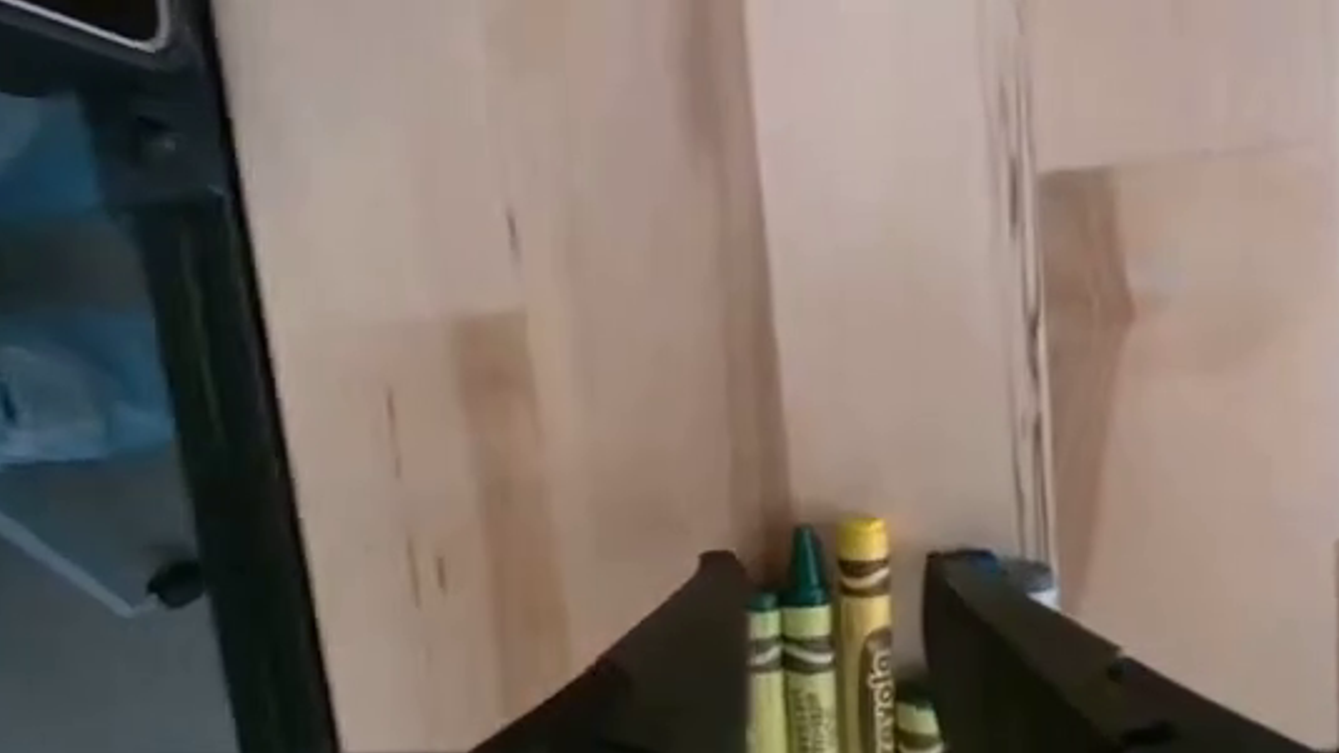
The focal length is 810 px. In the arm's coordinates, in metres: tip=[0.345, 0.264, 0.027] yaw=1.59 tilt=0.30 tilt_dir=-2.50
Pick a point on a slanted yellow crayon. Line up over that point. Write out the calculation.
Slanted yellow crayon: pixel (864, 534)
Going straight down, the gripper lands at: (860, 549)
Offset right in the image ~ 0.001 m
Offset up in the image ~ 0.002 m
Image right, in the arm's axes = (cos(yaw), sin(yaw)) = (cos(1.59), sin(1.59)) = (-0.019, 1.000)
Image up, in the arm's axes = (-sin(yaw), cos(yaw)) = (-1.000, -0.019)
Move = offset right * image right + offset up * image up = 0.001 * (-0.019, 1.000) + 0.002 * (-1.000, -0.019) = (-0.002, 0.001) m
Target = tip + move = (0.345, 0.264) + (-0.002, 0.001) = (0.343, 0.265) m
Distance to move = sqrt((-0.002)**2 + 0.001**2) = 0.002 m
Lined up before the move (within 0.02 m)? 0.002 < 0.02, so yes
